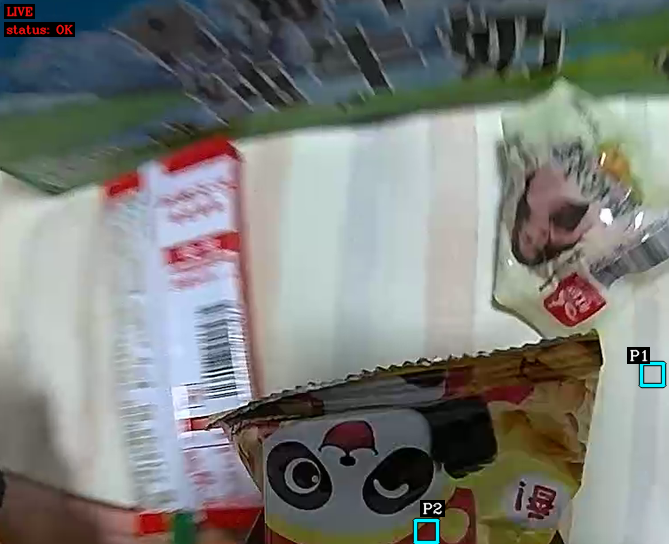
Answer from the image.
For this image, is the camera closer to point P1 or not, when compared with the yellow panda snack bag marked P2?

No

